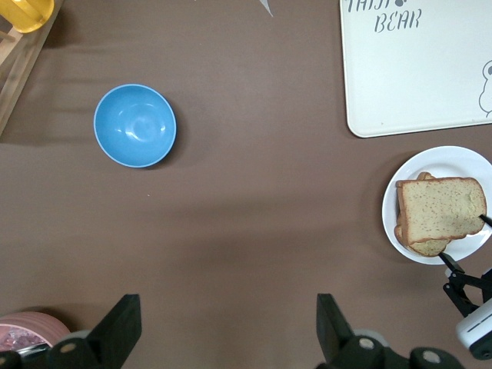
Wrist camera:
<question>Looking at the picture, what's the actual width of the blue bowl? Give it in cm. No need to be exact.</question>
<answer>~13 centimeters</answer>
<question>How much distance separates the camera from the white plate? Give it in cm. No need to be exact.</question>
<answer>~53 centimeters</answer>
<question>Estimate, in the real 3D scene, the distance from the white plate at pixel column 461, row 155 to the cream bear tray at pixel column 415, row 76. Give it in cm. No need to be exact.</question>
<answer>~16 centimeters</answer>
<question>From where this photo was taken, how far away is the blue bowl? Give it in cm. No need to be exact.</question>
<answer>~53 centimeters</answer>
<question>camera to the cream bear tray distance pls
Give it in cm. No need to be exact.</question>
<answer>~53 centimeters</answer>
